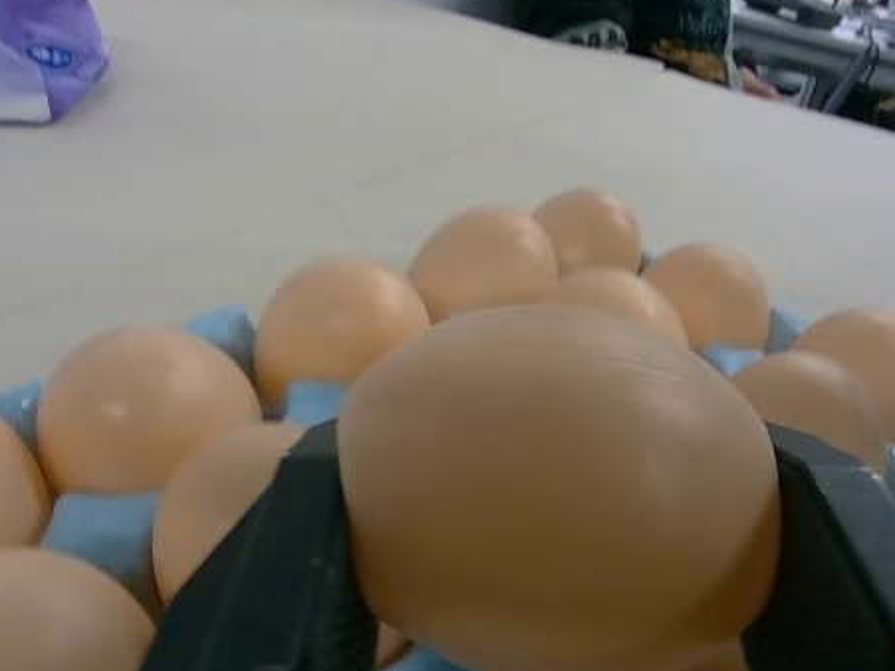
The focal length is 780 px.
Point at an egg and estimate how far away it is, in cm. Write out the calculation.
Location: (562, 493)
Edge pixels: (346, 497), (778, 497)
Size in pixels = 778 - 346 = 432 px
Actual size ≈ 4.3 cm
Depth = focal length · actual size / size in pixels = 780 · 4.3 / 432 = 7.8 cm
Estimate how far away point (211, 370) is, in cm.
16.0
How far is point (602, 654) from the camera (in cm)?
7.3
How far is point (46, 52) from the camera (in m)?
0.391
